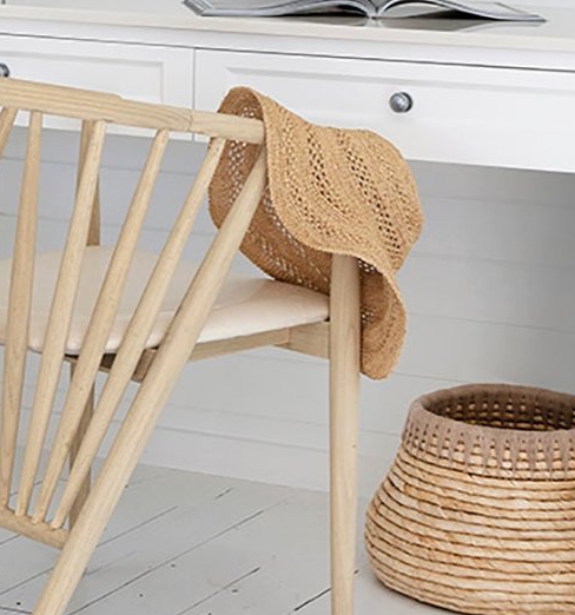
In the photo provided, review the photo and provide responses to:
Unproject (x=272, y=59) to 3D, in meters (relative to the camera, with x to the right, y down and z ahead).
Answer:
(-0.02, -0.36, 2.87)

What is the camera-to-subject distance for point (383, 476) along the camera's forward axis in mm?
3421

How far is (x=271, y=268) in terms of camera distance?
2.78 metres

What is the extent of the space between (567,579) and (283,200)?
0.78 metres

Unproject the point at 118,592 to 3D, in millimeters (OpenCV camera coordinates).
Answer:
(-248, 416, 2929)

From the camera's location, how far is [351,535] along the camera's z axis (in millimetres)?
2664

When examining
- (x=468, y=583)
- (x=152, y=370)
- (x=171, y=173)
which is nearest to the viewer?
(x=152, y=370)

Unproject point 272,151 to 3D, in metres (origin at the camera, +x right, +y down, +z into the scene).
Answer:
(-0.02, -0.19, 2.39)

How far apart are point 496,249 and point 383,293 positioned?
2.39 feet

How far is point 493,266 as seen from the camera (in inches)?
130

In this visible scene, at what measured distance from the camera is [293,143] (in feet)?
7.99

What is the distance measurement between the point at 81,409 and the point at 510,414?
3.05 feet

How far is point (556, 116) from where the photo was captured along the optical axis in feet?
8.86

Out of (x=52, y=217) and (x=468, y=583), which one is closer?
(x=468, y=583)

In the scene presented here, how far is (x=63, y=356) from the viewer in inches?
94.1

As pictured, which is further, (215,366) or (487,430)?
(215,366)

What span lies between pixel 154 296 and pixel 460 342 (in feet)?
3.54

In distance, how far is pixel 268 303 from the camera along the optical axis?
262 cm

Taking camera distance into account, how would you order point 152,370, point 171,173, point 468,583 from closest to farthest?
1. point 152,370
2. point 468,583
3. point 171,173

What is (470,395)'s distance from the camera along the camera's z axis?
312 centimetres

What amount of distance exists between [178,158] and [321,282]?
81cm

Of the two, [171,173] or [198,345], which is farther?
[171,173]

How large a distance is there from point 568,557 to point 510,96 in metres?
0.66
